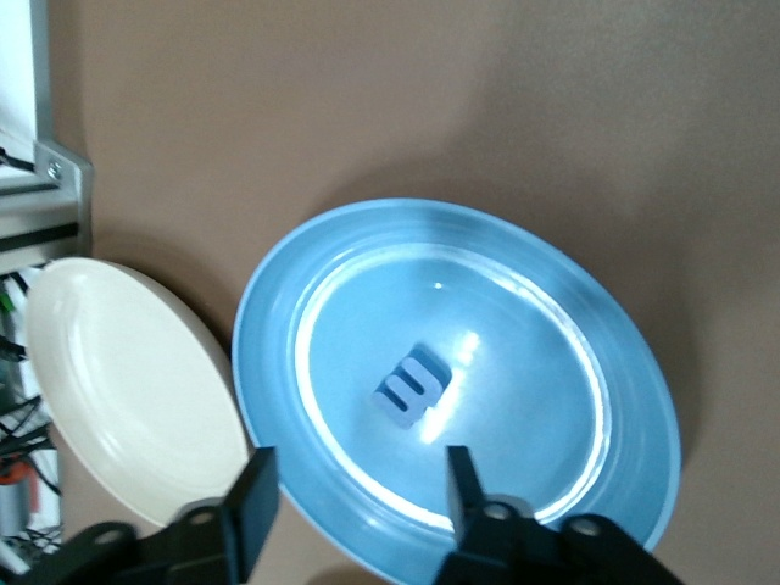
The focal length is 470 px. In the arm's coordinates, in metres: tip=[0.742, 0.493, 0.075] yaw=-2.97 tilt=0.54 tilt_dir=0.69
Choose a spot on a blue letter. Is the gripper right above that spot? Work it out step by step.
Blue letter: pixel (412, 385)
Going straight down, the gripper lands at: (421, 390)
Gap right in the image: about -0.004 m
Gap up in the image: about 0.002 m
Image right, in the arm's axes = (cos(yaw), sin(yaw)) = (cos(-2.97), sin(-2.97)) = (-0.985, -0.171)
Image up, in the arm's axes = (-sin(yaw), cos(yaw)) = (0.171, -0.985)
Move = gap right * image right + gap up * image up = -0.004 * (-0.985, -0.171) + 0.002 * (0.171, -0.985) = (0.004, -0.001) m
Target = tip + move = (0.742, 0.493) + (0.004, -0.001) = (0.746, 0.492) m
Length of the move = sqrt(0.004^2 + (-0.001)^2) = 0.004 m
Lined up (within 0.02 m)? 0.004 < 0.02, so yes
